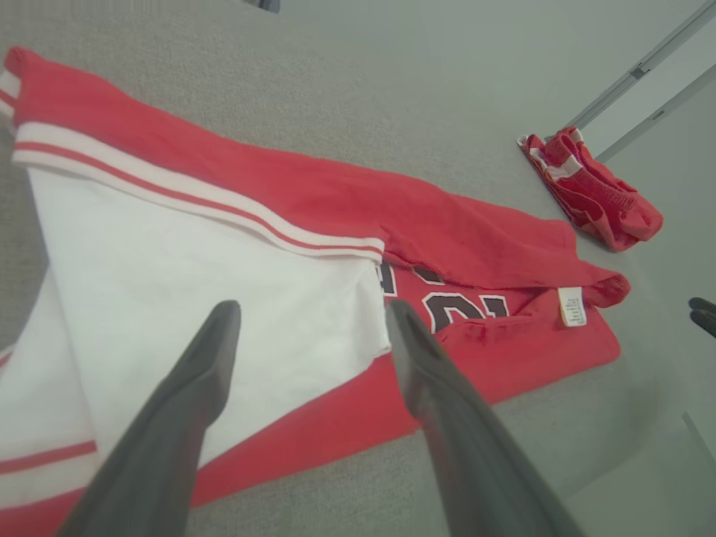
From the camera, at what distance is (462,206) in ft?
0.879

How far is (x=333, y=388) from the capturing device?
0.166 meters

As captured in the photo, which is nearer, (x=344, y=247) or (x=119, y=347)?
(x=119, y=347)

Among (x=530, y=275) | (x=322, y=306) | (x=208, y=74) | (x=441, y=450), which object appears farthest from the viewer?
(x=530, y=275)

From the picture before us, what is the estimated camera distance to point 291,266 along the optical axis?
165 mm

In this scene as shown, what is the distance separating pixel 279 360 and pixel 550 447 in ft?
0.688

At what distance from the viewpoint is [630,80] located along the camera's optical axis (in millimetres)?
1026

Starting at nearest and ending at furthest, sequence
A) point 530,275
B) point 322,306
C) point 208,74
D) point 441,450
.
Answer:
1. point 441,450
2. point 322,306
3. point 208,74
4. point 530,275

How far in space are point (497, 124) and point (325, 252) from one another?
42.0 cm

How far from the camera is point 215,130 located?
0.690 ft

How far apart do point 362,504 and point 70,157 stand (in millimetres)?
190

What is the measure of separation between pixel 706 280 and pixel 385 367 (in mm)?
1144

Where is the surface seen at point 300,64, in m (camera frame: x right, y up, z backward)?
(-0.049, 0.174, -0.305)

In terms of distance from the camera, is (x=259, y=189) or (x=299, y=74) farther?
(x=299, y=74)

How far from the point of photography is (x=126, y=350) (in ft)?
0.370

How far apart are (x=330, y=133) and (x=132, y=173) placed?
0.168 m

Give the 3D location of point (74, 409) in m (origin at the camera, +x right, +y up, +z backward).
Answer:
(-0.090, -0.045, -0.108)

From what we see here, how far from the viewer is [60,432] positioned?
106 mm

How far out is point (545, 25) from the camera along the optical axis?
813 mm

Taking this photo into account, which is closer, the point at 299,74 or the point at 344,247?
the point at 344,247

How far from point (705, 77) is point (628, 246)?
2.685ft

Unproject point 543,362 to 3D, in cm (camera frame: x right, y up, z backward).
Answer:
(12.5, -6.4, -26.5)

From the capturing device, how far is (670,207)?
1013mm
